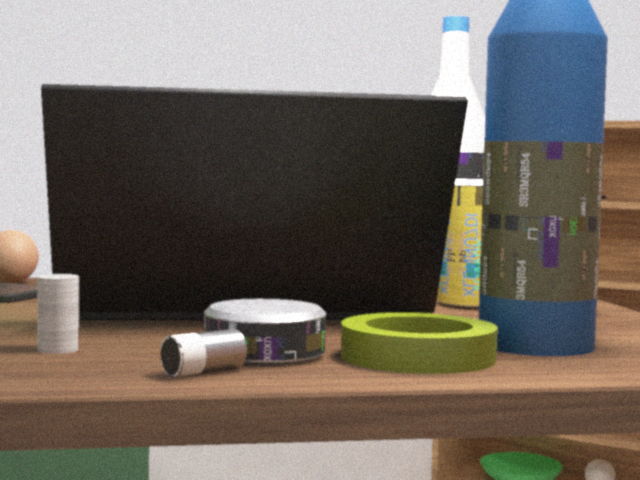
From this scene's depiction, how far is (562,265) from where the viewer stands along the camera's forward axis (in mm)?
748

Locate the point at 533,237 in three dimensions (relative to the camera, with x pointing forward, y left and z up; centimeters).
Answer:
(74.8, -15.4, 0.2)

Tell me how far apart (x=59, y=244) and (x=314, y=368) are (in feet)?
0.861

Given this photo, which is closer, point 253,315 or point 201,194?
point 253,315

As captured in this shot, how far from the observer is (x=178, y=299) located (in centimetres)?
87.4

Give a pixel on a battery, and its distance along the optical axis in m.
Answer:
[203,352], 0.656 m

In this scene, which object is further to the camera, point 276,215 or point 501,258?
point 276,215

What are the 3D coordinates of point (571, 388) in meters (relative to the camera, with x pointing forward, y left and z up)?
(0.649, -0.157, -0.093)

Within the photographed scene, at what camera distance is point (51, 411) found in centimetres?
59.3

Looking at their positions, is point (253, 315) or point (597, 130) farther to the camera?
point (597, 130)

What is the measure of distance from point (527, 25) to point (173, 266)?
34.0cm

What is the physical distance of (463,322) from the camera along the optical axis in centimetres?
75.2

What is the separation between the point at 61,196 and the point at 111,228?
47mm

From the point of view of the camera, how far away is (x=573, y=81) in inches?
29.08

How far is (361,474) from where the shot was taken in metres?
2.480

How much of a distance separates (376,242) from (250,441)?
11.51 inches

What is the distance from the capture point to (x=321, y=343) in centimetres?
71.7

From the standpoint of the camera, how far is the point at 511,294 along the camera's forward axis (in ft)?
2.487
